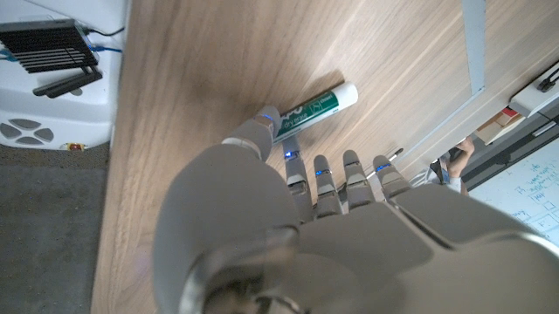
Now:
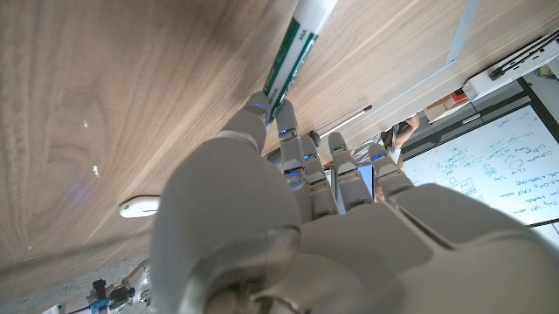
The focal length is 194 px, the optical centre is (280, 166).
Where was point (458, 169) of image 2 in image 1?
[550, 190]
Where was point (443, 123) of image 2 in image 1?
[506, 140]
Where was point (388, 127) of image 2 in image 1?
[434, 159]
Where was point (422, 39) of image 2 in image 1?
[434, 85]
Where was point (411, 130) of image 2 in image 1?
[467, 155]
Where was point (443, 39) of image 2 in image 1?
[458, 78]
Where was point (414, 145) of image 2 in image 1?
[476, 170]
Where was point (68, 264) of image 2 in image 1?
out of view
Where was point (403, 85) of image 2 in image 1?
[431, 122]
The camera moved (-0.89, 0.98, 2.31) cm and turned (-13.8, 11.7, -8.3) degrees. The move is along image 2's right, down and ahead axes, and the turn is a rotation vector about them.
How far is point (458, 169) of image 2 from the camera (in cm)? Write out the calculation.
Same point in image 1: (550, 190)
Lens distortion: small
With the camera's turn undone = (550, 190) rotated by (13.8, -11.7, 8.3) degrees = (453, 171)
Disparity in x = 453 - 458 = -5 px, too small to triangulate
Estimated depth ≈ 165.0 cm
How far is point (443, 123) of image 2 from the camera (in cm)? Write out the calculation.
Same point in image 1: (506, 140)
Lens distortion: small
With the camera's turn undone = (506, 140) rotated by (13.8, -11.7, 8.3) degrees = (440, 126)
Disparity in x = 440 - 443 = -3 px, too small to triangulate
Estimated depth ≈ 172.0 cm
